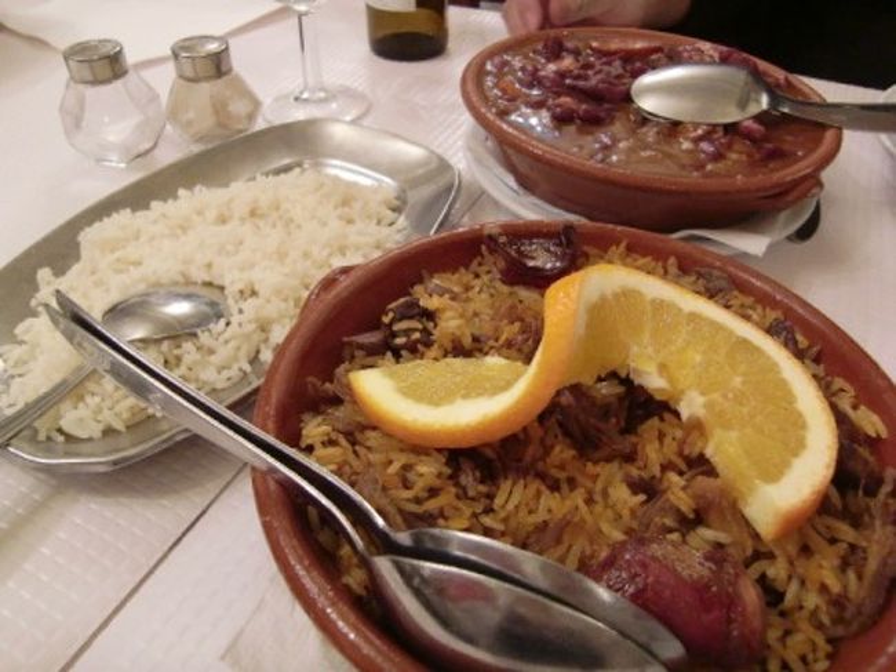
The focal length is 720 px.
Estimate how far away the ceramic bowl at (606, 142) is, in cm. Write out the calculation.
Opposite edges: (459, 85), (840, 149)
Actual size ~ 23.1 cm
Size in pixels = sqrt((840 - 459)**2 + (149 - 85)**2) = 386 px
Depth = focal length * actual size / size in pixels = 720 * 23.1 / 386 = 43.1 cm
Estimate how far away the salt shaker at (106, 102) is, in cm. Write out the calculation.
Opposite edges: (112, 39), (112, 166)
Actual size ~ 7.4 cm
Size in pixels = 166 - 39 = 127 px
Depth = focal length * actual size / size in pixels = 720 * 7.4 / 127 = 42.0 cm
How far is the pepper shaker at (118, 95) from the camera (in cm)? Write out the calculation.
Opposite edges: (112, 39), (112, 166)
Actual size ~ 7.4 cm
Size in pixels = 166 - 39 = 127 px
Depth = focal length * actual size / size in pixels = 720 * 7.4 / 127 = 42.0 cm
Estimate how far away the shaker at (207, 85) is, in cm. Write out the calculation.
Opposite edges: (208, 35), (208, 146)
Actual size ~ 6.9 cm
Size in pixels = 146 - 35 = 111 px
Depth = focal length * actual size / size in pixels = 720 * 6.9 / 111 = 44.8 cm
